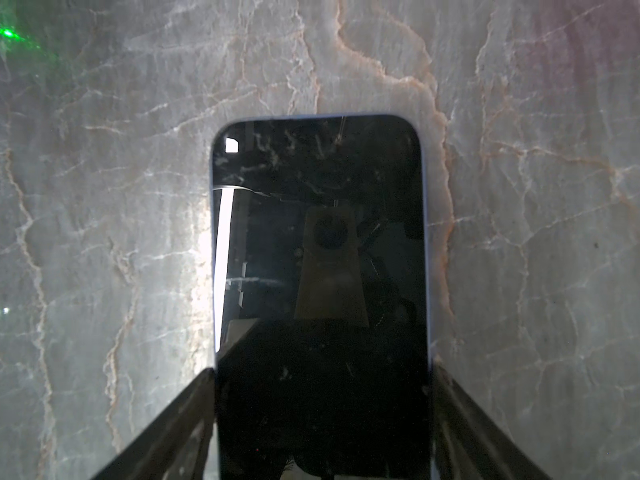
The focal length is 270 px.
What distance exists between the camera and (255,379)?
0.095 metres

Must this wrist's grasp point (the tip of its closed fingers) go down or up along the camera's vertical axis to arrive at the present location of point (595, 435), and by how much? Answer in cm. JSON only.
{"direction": "down", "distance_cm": 1.9}

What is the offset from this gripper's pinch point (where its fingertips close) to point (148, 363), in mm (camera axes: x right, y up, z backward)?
(-61, 5, -4)

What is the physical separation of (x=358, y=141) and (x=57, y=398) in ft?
0.456

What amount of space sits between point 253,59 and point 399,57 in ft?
0.178

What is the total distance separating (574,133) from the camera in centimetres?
9.8

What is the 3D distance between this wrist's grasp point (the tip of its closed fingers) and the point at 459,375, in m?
0.051

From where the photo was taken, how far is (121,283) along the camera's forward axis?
10.0 centimetres

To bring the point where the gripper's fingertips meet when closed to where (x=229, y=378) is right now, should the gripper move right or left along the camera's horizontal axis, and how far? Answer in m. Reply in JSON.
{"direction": "left", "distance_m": 0.030}

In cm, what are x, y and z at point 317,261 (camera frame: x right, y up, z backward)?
(-0.1, -0.7, -9.4)

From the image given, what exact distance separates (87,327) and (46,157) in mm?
61

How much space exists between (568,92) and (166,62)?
0.150 m

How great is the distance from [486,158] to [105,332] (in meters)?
0.151

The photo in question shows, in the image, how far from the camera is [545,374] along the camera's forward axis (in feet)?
0.326

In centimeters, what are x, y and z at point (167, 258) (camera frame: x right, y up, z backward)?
(-5.6, -0.6, -10.0)

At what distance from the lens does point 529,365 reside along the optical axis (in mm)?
99

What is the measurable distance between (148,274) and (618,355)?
0.568 ft

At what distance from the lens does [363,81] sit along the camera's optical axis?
98 mm

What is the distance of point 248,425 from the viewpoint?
96mm

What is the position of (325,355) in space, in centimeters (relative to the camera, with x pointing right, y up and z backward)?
(0.2, -3.7, -9.5)

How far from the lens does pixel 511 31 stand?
0.098 m

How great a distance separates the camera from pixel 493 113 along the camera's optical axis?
98 mm
